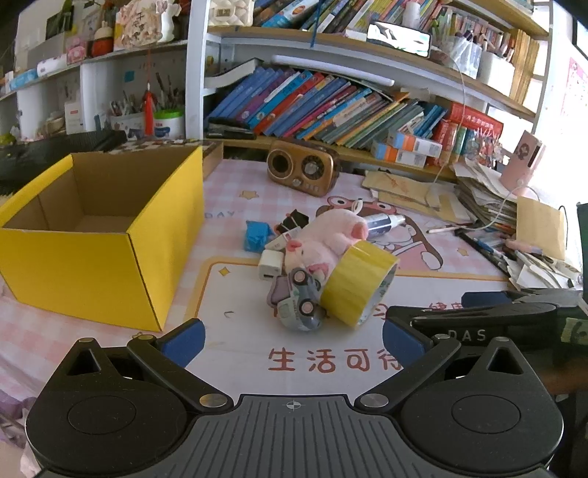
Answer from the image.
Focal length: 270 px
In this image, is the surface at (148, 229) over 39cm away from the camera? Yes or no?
No.

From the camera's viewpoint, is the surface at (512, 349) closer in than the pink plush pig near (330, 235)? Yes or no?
Yes.

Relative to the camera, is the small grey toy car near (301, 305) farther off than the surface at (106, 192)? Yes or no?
No.

